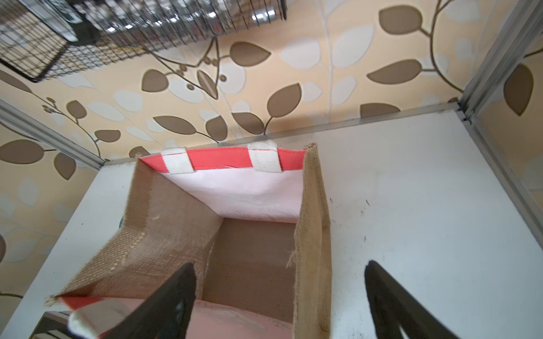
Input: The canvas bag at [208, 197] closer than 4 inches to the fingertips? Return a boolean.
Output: false
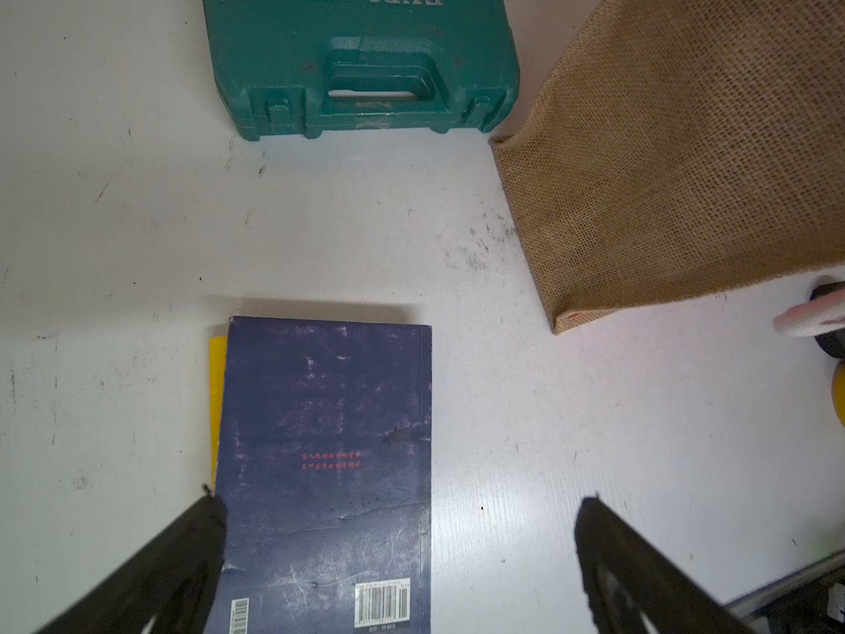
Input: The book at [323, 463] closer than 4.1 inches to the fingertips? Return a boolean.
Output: false
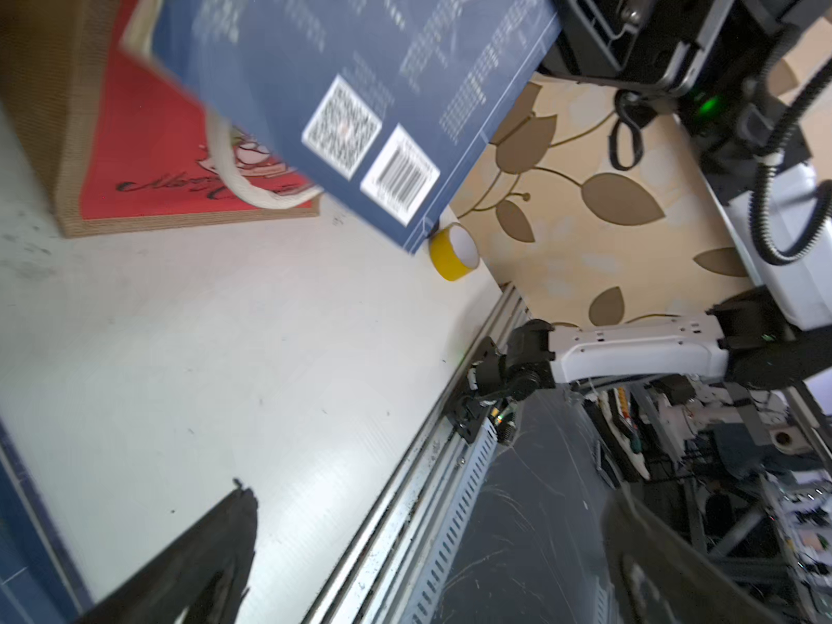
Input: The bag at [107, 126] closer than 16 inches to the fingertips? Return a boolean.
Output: true
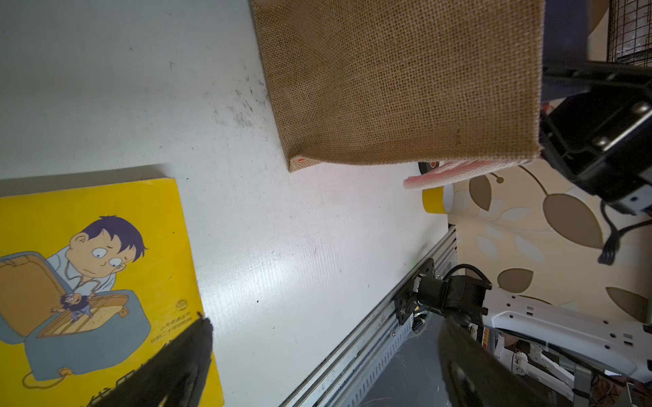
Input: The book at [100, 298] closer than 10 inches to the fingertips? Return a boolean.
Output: true
